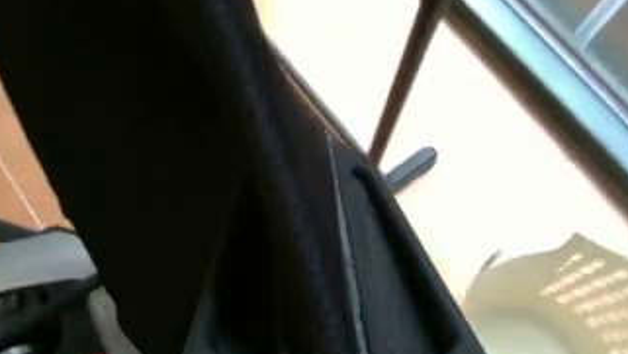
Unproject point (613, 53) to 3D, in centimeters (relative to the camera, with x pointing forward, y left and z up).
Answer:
(125.3, -56.5, 23.3)

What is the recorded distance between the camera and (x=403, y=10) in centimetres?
137.0

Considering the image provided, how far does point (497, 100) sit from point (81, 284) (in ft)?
2.884

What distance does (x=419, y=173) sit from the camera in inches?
49.97

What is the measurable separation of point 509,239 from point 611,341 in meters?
0.244

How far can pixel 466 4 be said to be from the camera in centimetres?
132.4

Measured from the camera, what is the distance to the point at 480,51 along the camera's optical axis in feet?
4.416

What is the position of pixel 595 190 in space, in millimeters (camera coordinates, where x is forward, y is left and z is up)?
(1273, -543, -27)

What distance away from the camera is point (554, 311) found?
1166 mm

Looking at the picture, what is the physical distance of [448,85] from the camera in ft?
4.351

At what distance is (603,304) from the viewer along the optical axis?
45.02 inches

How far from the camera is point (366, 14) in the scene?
4.482 ft

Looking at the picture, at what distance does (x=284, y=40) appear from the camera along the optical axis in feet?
4.422

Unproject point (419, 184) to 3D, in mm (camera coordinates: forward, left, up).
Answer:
(1272, -206, -16)
